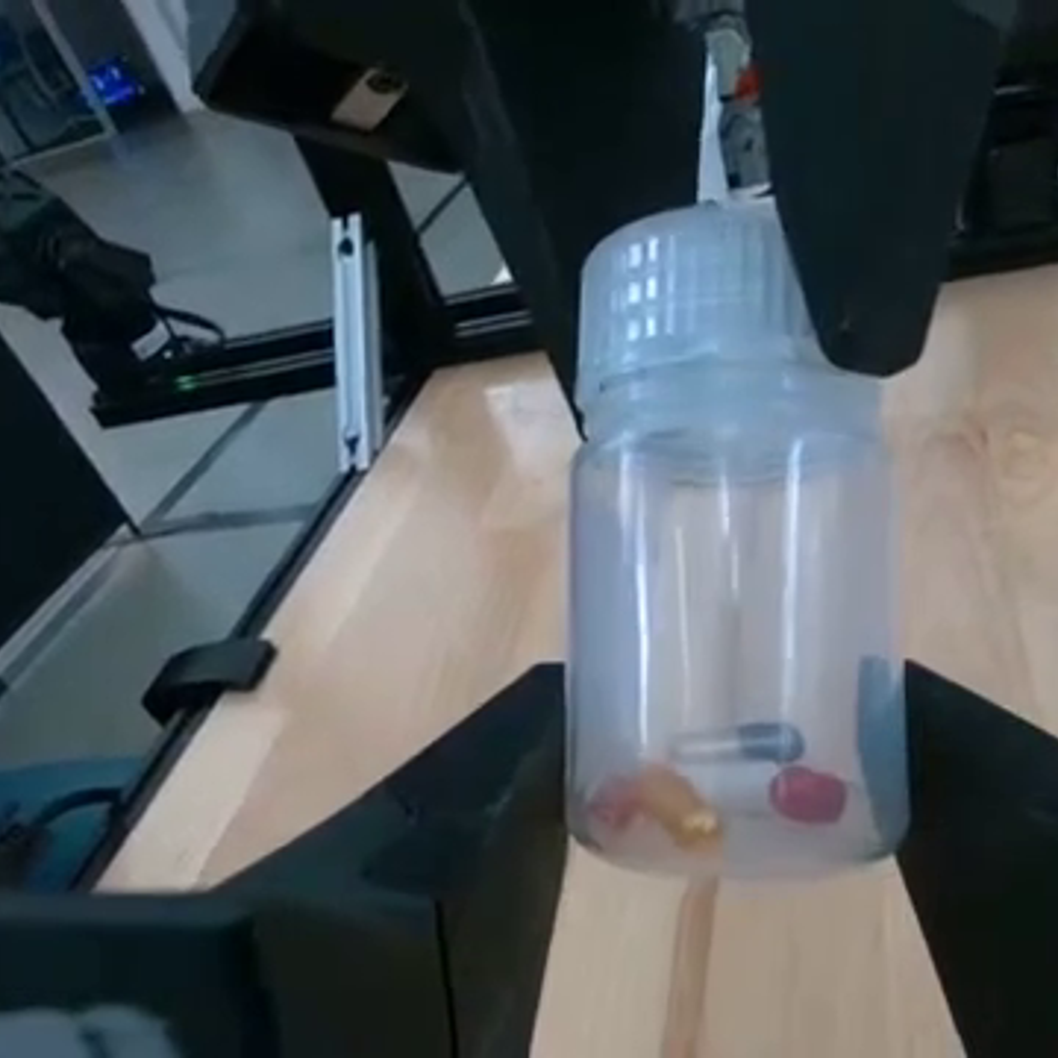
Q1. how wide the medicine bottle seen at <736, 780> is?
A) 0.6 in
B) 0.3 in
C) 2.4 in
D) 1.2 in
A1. D

